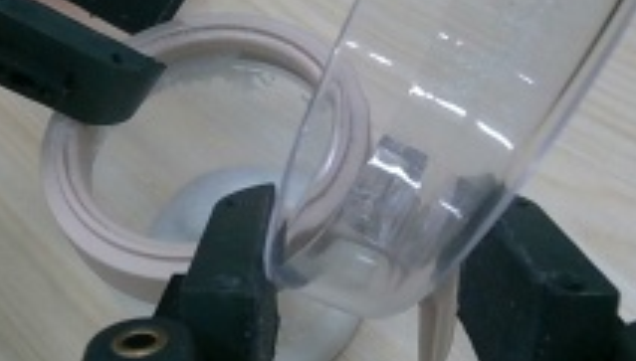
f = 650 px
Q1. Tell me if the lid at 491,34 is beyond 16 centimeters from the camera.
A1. No.

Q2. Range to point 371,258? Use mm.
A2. 75 millimeters.

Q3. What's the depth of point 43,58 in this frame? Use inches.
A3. 5.7 inches.

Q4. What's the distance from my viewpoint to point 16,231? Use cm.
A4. 25.1 centimeters.

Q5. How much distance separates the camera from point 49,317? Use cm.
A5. 23.0 centimeters.

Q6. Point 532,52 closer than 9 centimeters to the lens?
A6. Yes.

